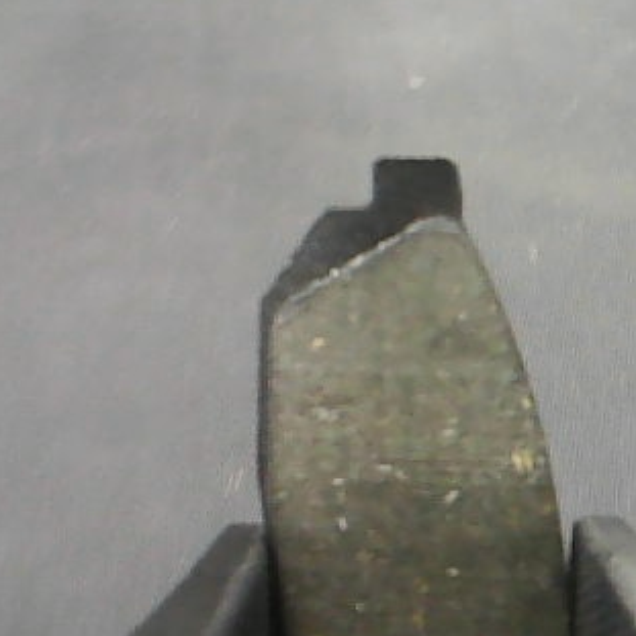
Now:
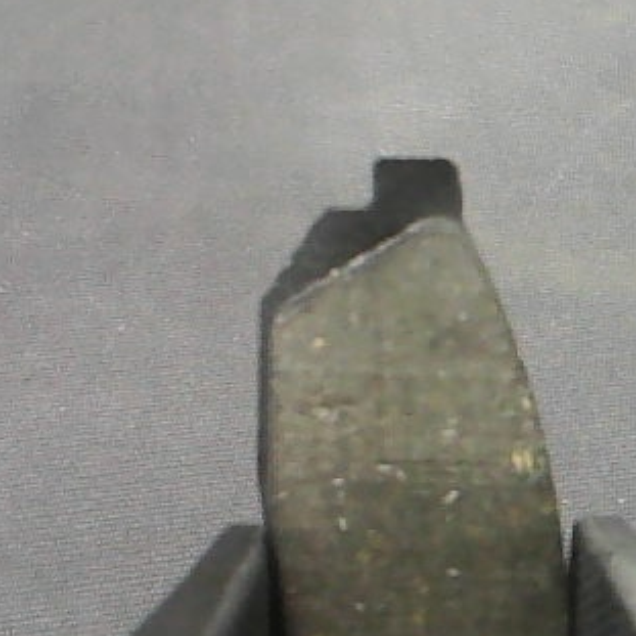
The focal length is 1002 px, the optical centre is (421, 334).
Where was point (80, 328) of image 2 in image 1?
[136, 222]
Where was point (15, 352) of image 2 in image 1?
[77, 241]
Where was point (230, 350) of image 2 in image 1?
[270, 245]
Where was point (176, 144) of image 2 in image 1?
[221, 69]
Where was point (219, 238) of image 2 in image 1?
[261, 150]
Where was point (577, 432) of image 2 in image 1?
[585, 319]
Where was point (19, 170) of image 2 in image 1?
[78, 89]
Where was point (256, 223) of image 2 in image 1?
[294, 139]
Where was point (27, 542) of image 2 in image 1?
[92, 396]
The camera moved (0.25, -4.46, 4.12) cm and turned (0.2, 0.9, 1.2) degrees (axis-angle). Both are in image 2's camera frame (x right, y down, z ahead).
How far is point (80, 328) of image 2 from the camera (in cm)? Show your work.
Same point in image 1: (136, 222)
Lens distortion: small
With the camera's turn undone = (136, 222) rotated by (-0.2, -0.9, -1.2) degrees = (117, 231)
Shift in y = 231 - 328 = -97 px
Pixels from centre = 231 - 334 = -103 px
Depth = (focal length * move down - pixels from centre * move ahead) / shift = (1002 * (-4.46) - (-103) * 4.12) / (-97) = (-4468.92 - (-424.36)) / (-97) = -4044.56 / (-97) = 41.7 cm
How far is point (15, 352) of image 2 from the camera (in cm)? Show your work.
Same point in image 1: (77, 241)
Lens distortion: small
With the camera's turn undone = (77, 241) rotated by (-0.2, -0.9, -1.2) degrees = (58, 251)
Shift in y = 251 - 352 = -101 px
Pixels from centre = 251 - 334 = -83 px
Depth = (focal length * move down - pixels from centre * move ahead) / shift = (1002 * (-4.46) - (-83) * 4.12) / (-101) = (-4468.92 - (-341.96)) / (-101) = -4126.96 / (-101) = 40.9 cm
